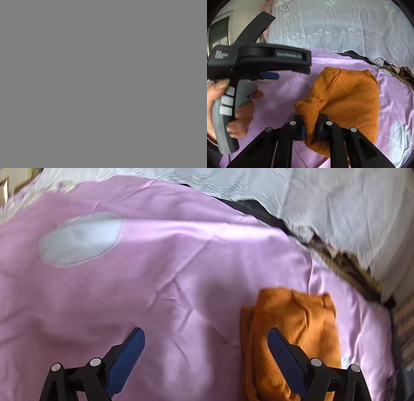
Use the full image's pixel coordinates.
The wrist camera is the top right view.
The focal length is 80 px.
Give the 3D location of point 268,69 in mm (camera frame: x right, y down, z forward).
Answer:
(-45, -20, 75)

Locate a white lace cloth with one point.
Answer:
(336,25)

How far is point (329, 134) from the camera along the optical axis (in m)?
0.065

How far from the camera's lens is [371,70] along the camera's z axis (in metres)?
0.297

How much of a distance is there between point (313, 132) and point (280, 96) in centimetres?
12.9

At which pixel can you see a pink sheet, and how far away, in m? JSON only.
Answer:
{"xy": [284, 93], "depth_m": 0.187}

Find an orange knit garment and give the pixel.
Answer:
[348, 95]

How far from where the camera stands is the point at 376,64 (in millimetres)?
390

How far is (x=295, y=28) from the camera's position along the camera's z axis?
0.567 m

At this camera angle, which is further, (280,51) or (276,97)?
(276,97)

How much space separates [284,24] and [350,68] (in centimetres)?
74.5

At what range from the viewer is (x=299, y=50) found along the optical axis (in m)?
0.078

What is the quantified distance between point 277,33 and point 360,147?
96.8 centimetres

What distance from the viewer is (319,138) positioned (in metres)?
0.065

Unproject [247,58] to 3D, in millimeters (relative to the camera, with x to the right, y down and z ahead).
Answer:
(-55, -26, 50)

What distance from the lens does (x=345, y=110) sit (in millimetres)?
104

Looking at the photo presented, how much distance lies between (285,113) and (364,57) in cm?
57.6

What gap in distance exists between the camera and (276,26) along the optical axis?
613mm

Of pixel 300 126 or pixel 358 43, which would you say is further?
pixel 358 43
